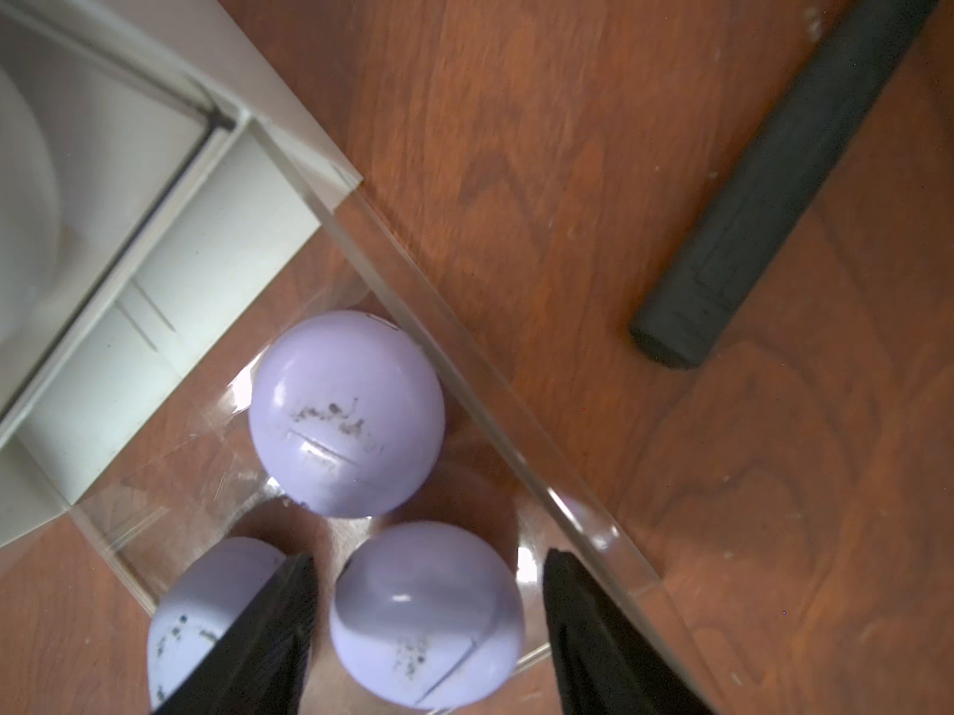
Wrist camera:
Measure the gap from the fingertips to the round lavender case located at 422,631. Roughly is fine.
1 centimetre

